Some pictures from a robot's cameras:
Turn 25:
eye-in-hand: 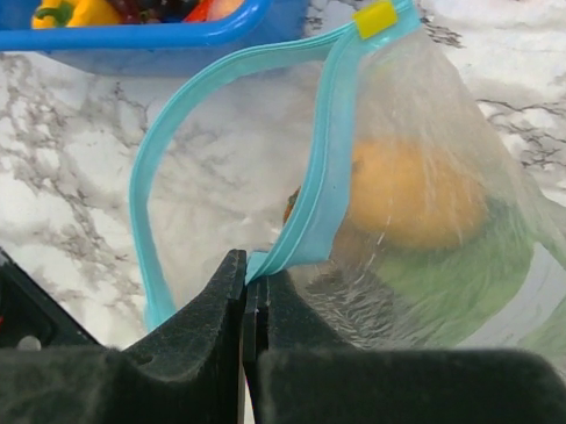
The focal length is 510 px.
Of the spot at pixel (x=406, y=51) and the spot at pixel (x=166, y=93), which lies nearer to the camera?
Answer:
The closer one is the spot at pixel (x=406, y=51).
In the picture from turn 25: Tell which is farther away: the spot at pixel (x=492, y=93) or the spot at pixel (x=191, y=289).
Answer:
I think the spot at pixel (x=191, y=289).
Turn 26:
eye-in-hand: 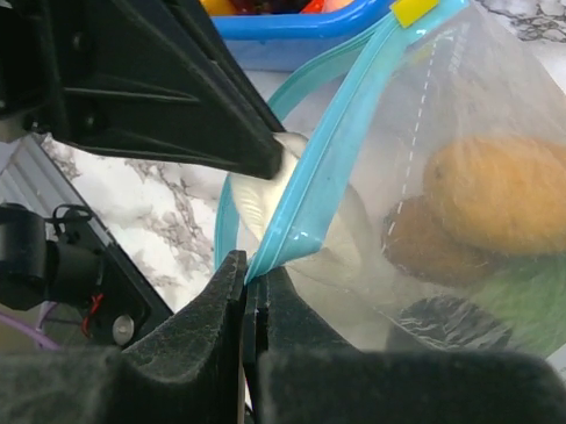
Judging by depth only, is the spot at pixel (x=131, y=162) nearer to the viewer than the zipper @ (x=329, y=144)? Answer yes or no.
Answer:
no
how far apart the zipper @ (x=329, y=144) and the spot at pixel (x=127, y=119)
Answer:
It's about 8.7 cm.
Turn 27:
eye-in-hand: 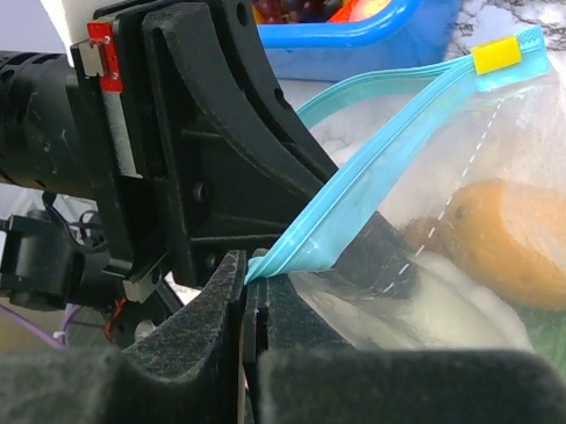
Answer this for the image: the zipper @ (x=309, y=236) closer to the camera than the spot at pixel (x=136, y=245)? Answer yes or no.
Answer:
yes
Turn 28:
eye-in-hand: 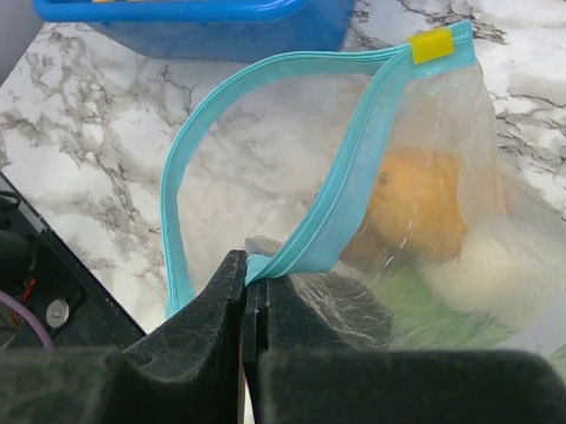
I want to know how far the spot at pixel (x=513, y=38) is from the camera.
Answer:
That's 39.3 cm.
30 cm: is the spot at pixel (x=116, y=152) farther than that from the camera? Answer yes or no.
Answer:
yes
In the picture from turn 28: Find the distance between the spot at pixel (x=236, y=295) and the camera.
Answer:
The spot at pixel (x=236, y=295) sits about 10.5 cm away.
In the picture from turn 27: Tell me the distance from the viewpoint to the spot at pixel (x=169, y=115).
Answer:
That's 15.1 cm.
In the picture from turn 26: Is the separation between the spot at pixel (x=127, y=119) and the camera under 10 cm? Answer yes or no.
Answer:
no
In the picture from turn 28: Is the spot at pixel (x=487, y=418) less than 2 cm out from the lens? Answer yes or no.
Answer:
no
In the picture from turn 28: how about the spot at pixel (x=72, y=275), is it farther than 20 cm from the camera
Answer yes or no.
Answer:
yes
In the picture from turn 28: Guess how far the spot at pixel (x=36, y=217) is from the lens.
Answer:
Approximately 56.6 cm.
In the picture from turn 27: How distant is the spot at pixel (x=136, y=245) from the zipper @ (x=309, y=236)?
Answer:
~7.4 cm
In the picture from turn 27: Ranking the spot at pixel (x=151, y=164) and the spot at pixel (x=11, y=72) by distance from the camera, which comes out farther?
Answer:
The spot at pixel (x=11, y=72), it's more distant.
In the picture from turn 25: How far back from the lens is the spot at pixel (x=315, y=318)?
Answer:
Roughly 9.3 cm.
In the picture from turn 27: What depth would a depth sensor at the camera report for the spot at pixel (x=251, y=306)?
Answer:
It's 10.9 cm away.
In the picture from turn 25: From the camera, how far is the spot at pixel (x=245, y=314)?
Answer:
Looks like 10.9 cm.
